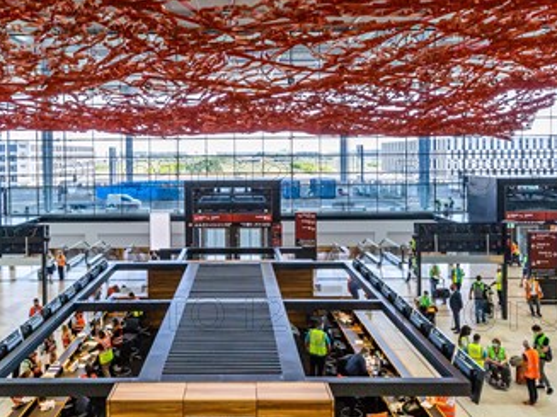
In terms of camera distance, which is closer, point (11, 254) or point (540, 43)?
point (540, 43)

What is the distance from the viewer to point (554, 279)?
19.5 metres

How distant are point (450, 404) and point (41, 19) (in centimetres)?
675

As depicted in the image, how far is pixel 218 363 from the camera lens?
7872mm

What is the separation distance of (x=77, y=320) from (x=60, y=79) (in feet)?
23.6

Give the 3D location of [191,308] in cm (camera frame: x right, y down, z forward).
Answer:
(-132, 152, 1037)

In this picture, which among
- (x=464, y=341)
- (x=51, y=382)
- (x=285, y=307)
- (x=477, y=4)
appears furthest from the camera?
(x=464, y=341)

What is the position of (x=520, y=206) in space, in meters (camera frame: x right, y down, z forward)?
(8.89, -0.05, 26.49)

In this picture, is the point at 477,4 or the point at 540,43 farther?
the point at 540,43

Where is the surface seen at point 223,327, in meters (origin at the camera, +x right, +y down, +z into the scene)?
(-0.74, 1.62, 9.33)

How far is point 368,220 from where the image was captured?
30.7 metres

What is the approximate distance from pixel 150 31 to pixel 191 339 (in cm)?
402

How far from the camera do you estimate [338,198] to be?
111 feet

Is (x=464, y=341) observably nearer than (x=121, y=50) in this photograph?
No

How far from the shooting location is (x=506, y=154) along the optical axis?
36181mm

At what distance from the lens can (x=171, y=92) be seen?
44.8 ft

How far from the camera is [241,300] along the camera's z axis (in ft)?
35.7

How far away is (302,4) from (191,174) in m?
28.3

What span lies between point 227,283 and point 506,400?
16.7 feet

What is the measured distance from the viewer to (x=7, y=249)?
17.9 meters

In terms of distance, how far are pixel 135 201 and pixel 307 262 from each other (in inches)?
767

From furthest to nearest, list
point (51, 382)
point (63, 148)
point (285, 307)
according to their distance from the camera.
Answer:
point (63, 148) > point (285, 307) > point (51, 382)

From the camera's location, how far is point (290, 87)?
381 inches
